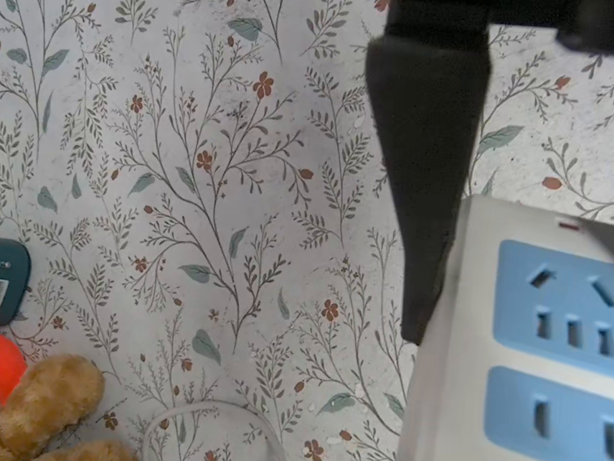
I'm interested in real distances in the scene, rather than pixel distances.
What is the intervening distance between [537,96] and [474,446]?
297 mm

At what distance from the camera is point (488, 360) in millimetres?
118

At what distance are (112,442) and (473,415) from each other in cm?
37.9

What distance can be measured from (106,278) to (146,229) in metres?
0.06

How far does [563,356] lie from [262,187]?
0.31 meters

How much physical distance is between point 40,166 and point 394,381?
1.303 feet

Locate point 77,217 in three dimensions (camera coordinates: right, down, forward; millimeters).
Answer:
(-228, -10, 464)

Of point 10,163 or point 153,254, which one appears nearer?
point 153,254

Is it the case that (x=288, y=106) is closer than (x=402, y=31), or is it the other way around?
(x=402, y=31)

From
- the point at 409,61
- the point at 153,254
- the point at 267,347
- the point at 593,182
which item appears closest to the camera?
the point at 409,61

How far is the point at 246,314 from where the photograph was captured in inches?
15.68

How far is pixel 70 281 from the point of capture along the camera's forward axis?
1.509 feet

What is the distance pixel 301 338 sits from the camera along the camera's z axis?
381mm

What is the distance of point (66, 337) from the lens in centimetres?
45.7

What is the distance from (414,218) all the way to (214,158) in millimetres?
325

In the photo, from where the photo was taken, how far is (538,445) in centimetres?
10.7

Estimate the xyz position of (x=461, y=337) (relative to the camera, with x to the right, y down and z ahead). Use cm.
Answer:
(3.8, 2.6, 12.2)

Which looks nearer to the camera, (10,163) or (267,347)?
(267,347)

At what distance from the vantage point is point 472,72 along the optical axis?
0.09 meters

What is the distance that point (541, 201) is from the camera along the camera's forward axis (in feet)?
1.12

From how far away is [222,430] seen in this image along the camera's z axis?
394 mm

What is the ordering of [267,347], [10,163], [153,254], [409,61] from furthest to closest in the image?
[10,163] > [153,254] > [267,347] > [409,61]

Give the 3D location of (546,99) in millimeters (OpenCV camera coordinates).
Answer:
(156, -78, 348)
